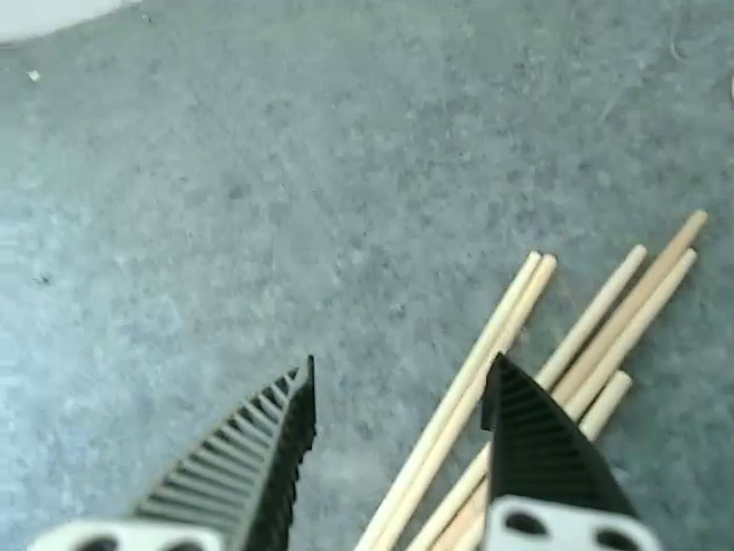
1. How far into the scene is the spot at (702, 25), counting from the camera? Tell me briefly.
About 21.1 cm from the camera.
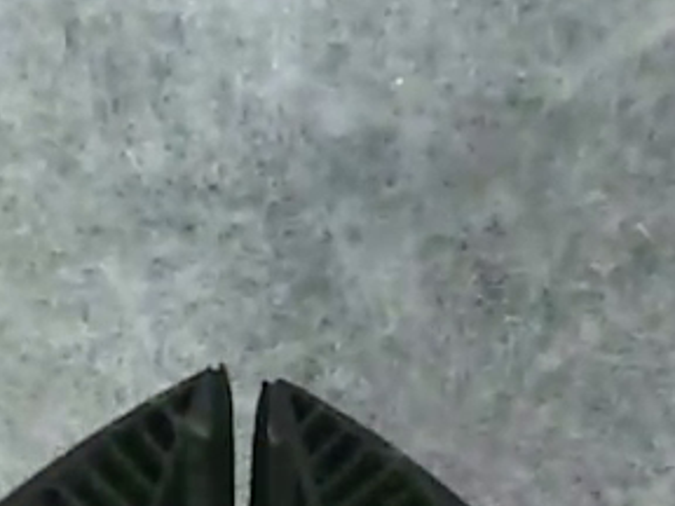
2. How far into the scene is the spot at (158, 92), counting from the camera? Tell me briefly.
About 13.2 cm from the camera.
